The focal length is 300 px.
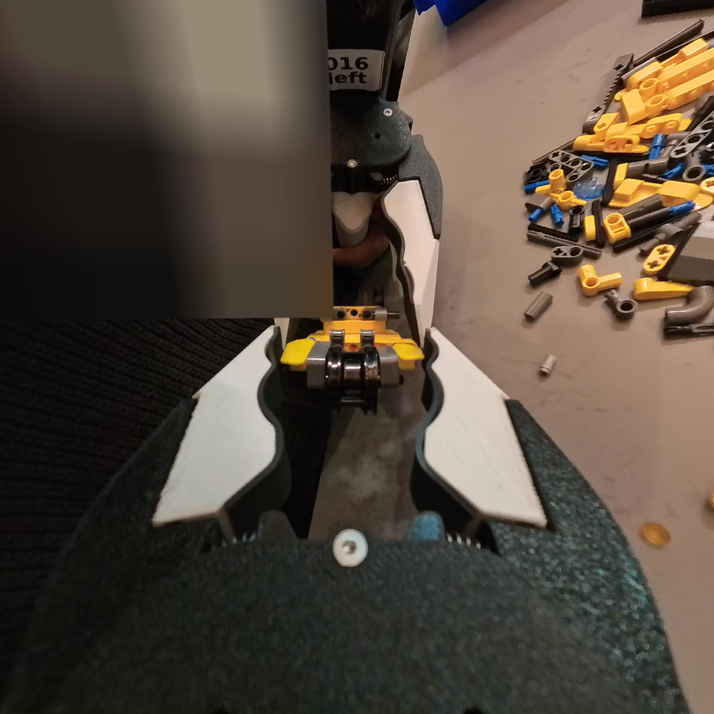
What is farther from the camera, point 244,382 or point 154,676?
point 244,382

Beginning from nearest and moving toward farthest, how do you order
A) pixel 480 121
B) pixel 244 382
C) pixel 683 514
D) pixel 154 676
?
pixel 154 676
pixel 244 382
pixel 683 514
pixel 480 121

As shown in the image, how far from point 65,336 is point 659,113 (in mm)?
339

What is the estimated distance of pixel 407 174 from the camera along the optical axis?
181 millimetres

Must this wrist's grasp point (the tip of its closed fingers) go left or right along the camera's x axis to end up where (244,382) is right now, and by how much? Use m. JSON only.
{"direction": "left", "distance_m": 0.036}

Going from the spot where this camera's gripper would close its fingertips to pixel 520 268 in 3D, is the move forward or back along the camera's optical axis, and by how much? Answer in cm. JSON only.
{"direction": "forward", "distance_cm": 4.1}

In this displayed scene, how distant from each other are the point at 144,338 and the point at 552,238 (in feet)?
0.799

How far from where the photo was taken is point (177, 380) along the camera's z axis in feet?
0.576

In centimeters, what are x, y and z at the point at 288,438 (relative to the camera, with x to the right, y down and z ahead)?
(-5.0, 5.9, 21.7)

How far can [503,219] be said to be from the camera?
21.3 centimetres

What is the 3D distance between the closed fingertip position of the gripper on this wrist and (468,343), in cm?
8.5

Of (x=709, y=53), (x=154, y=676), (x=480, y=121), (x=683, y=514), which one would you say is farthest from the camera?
(x=480, y=121)

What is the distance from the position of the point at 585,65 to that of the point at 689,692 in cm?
35.1

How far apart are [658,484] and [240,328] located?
0.230 metres

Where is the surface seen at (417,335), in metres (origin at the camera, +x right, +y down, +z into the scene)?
(0.034, -0.012, 0.166)

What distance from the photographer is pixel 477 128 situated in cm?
26.0

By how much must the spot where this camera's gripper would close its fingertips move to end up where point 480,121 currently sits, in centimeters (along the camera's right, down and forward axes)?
(10.8, -19.1, 10.9)

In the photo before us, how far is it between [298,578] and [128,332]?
0.538 feet

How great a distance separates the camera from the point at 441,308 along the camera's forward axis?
21.6 centimetres

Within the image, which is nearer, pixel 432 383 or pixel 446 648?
pixel 446 648

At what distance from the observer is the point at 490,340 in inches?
7.41

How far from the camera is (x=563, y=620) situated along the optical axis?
0.044 metres

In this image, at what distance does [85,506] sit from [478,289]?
0.823ft

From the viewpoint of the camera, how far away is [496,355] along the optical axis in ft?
0.598

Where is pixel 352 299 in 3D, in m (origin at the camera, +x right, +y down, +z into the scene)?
(-0.004, -0.052, 0.271)

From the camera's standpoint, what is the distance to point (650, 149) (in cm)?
16.8
